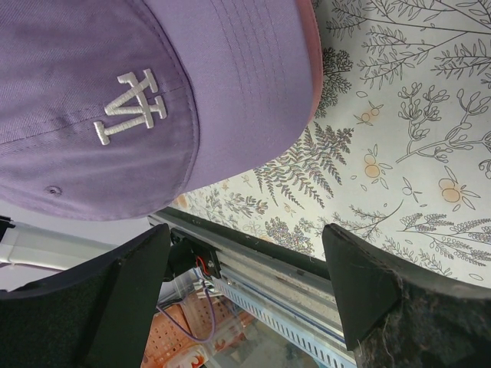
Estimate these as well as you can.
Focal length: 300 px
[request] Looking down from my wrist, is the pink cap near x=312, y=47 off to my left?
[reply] no
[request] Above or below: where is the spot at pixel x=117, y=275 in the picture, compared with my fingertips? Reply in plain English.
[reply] The spot at pixel x=117, y=275 appears below the fingertips in the picture.
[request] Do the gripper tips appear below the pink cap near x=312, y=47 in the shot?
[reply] Yes.
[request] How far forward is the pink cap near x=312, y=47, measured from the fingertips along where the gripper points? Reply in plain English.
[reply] The pink cap near x=312, y=47 lies ahead of the gripper tips, along the gripper axis, by 0.089 m.
